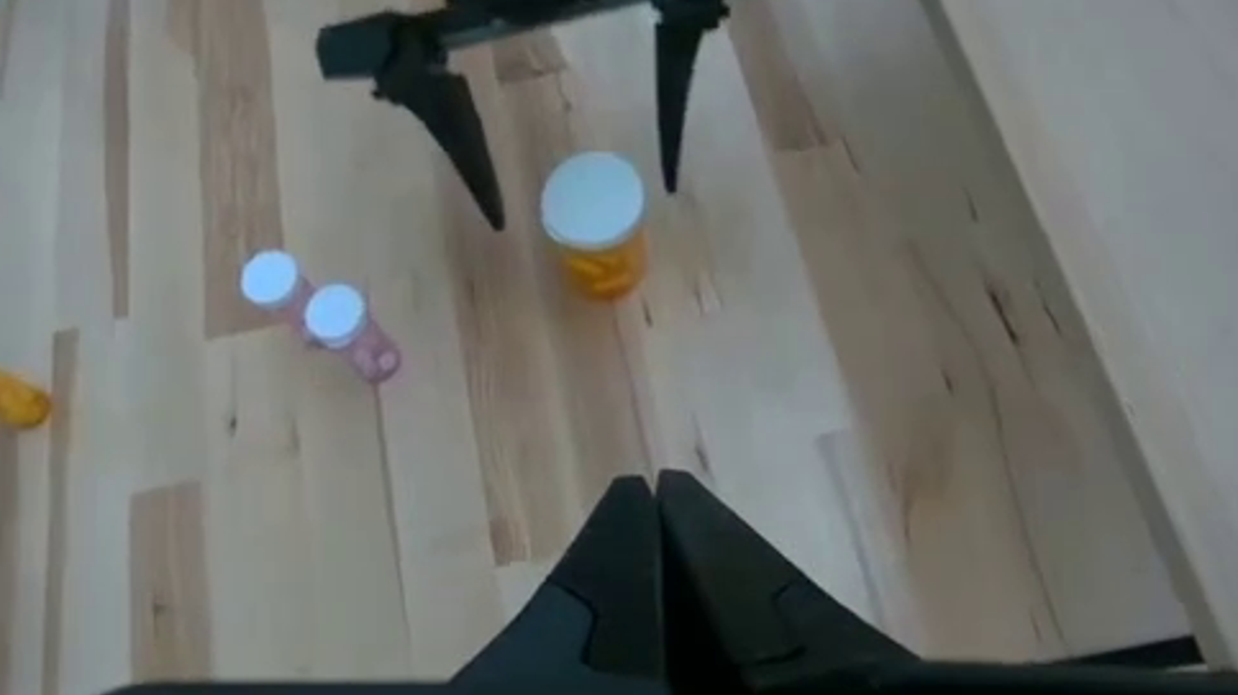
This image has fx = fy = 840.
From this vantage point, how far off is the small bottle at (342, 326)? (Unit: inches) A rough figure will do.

Somewhere near 14 inches.

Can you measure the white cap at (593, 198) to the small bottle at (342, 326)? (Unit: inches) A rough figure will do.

I'd say 5 inches.

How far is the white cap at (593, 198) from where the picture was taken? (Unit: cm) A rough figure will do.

Somewhere near 36 centimeters.

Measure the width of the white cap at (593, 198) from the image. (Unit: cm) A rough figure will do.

The white cap at (593, 198): about 4 centimeters.

